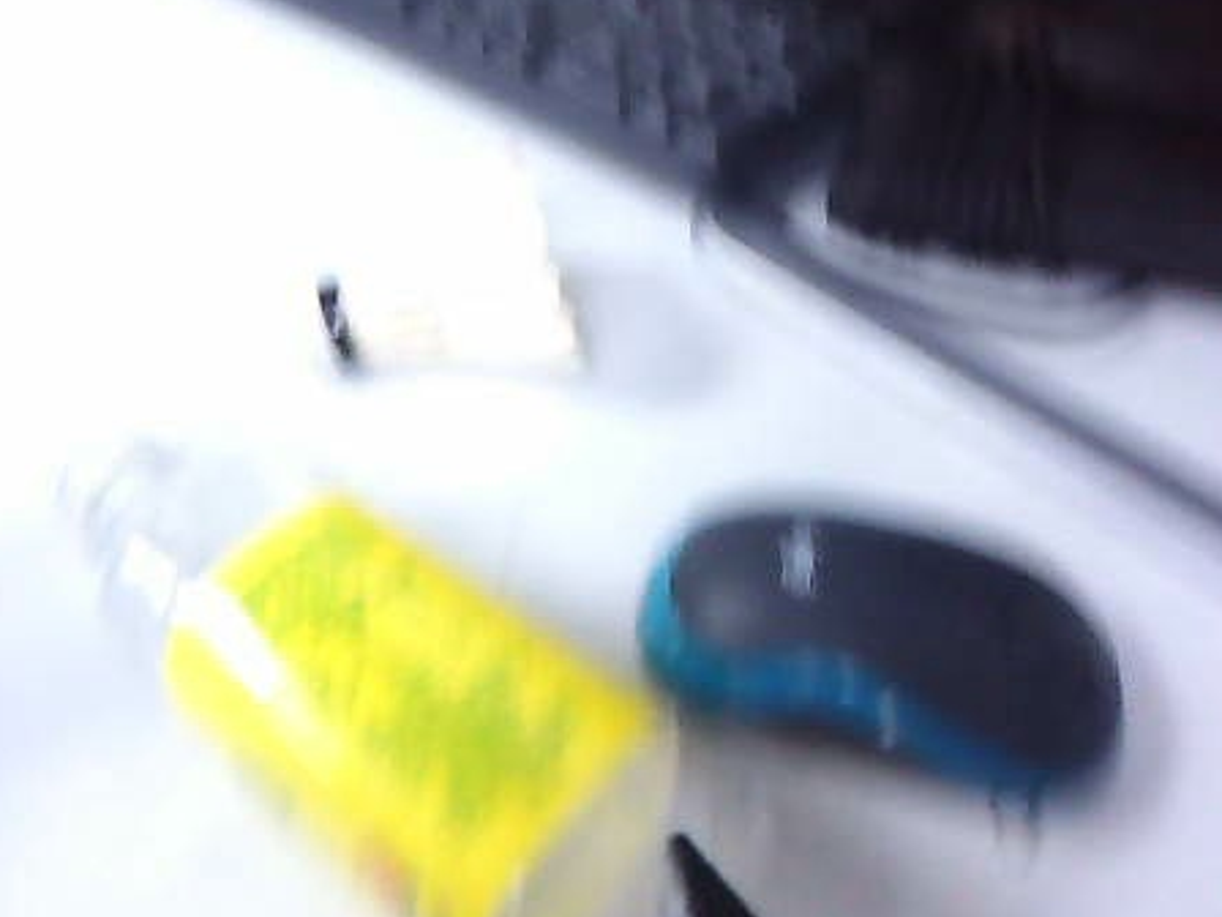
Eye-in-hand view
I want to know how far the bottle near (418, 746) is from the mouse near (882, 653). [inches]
3.8 inches.

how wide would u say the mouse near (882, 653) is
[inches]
1.9 inches.

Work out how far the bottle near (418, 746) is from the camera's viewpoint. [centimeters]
21.4 centimeters.

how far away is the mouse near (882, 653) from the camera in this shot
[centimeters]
24.4 centimeters.

